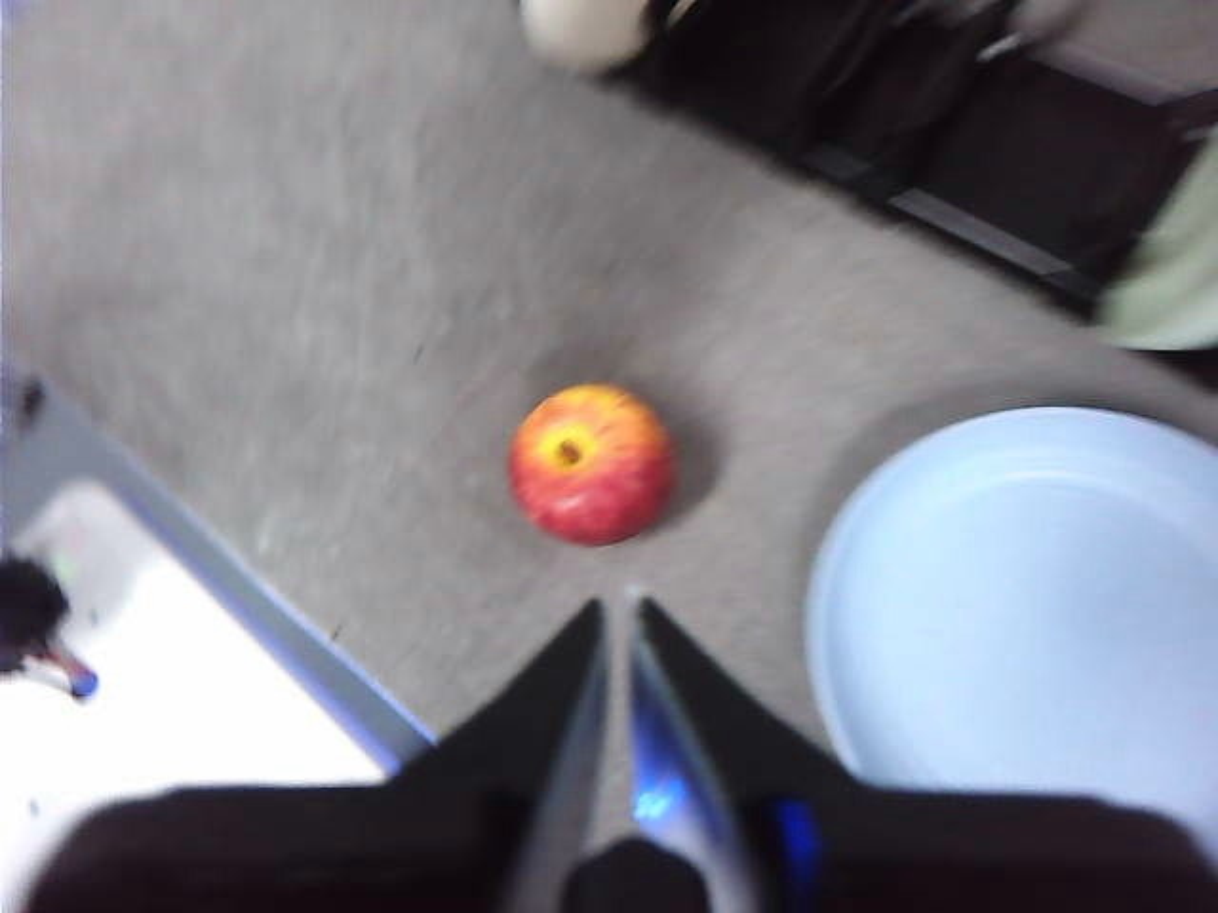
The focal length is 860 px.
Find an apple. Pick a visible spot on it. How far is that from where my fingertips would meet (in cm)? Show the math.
Where the fingertips would meet: at (623, 619), depth ~ 13.4 cm
Apple: at (592, 463), depth ~ 36.8 cm
Ahead = object depth - fingertip depth = 36.8 - 13.4 = 23.4 cm
Right of the fingertips ~ -1.3 cm
Down from the fingertips ~ -2.2 cm
Total distance = sqrt(ahead**2 + right**2 + down**2) = sqrt(23.4**2 + (-1.3)**2 + (-2.2)**2) = 23.5 cm
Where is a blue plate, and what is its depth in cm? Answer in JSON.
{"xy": [1028, 609], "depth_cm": 36.4}
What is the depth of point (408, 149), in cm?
51.6
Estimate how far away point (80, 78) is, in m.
0.61
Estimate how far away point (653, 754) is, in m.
0.10
